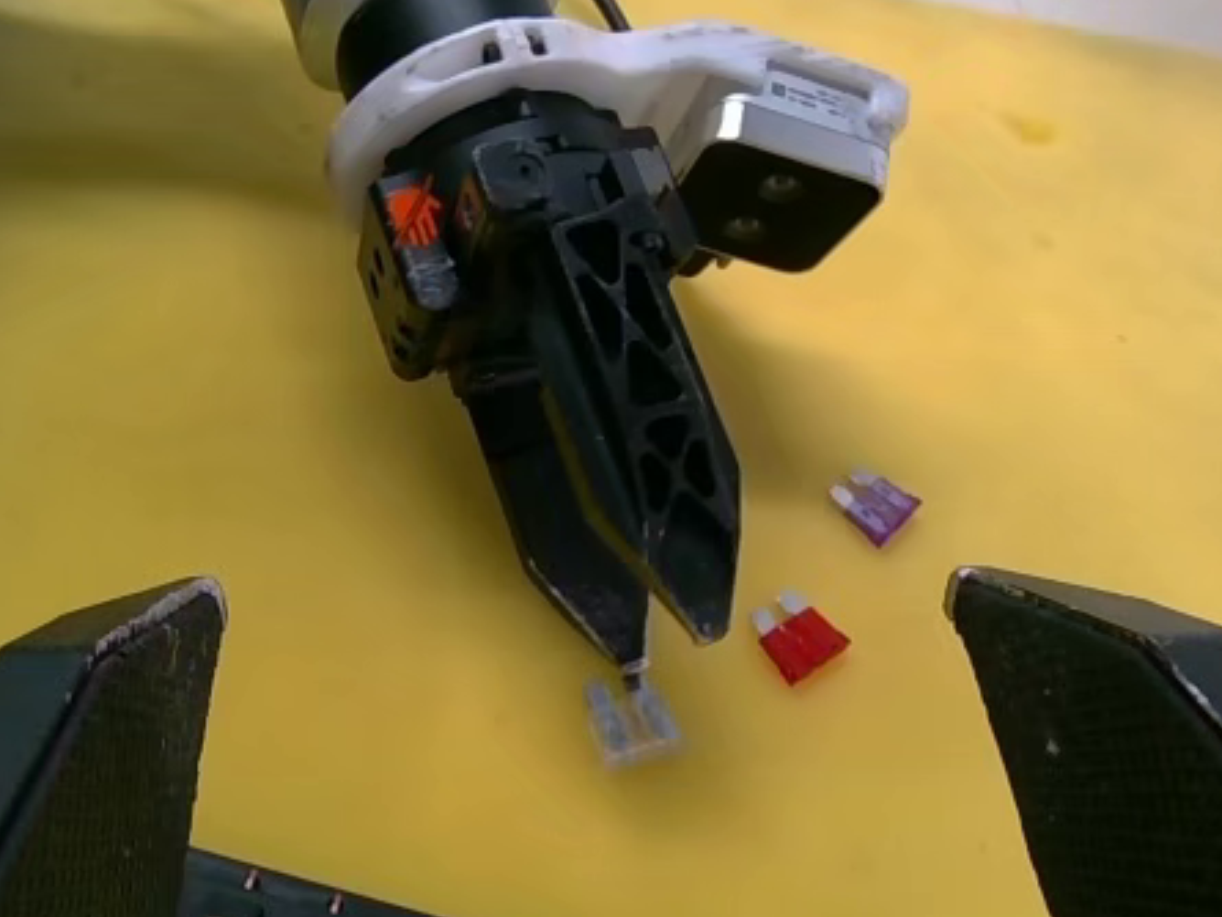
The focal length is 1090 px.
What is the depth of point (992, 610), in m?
0.095
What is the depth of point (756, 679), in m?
0.238
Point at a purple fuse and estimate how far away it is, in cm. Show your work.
Pixel: (869, 498)
Opposite edges: (851, 476), (900, 525)
Apparent span = √((900 - 851)² + (525 - 476)²) = 69 px
Physical span ≈ 1.7 cm
Distance = focal length · physical span / apparent span = 1090 · 1.7 / 69 = 26.9 cm
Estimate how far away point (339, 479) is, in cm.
24.1
